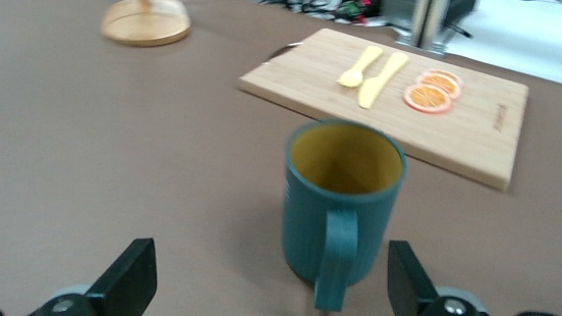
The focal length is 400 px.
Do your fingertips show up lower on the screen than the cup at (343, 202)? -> yep
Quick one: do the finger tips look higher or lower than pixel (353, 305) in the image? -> higher
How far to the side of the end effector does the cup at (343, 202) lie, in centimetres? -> right 4 cm
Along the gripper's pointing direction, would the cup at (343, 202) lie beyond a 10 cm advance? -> nope
